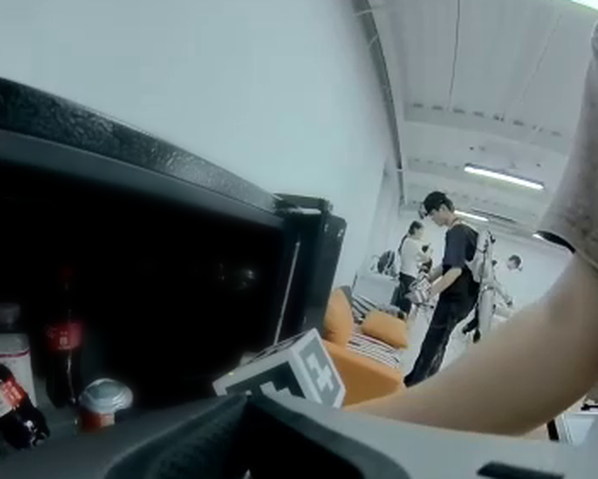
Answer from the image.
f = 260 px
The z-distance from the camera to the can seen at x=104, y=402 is 191mm.
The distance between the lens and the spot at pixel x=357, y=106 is 1957mm.
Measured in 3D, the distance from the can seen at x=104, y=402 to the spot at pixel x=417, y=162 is 5142mm.
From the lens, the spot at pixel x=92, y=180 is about 99mm away.
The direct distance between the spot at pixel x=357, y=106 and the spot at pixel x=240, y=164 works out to 1498mm.
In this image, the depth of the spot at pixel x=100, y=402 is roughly 188mm.
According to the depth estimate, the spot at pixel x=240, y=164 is 862mm from the camera.
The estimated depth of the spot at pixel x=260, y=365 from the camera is 164mm.
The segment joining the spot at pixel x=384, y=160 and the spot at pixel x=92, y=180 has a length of 3686mm.
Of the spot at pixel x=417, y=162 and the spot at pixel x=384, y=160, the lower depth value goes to the spot at pixel x=384, y=160.
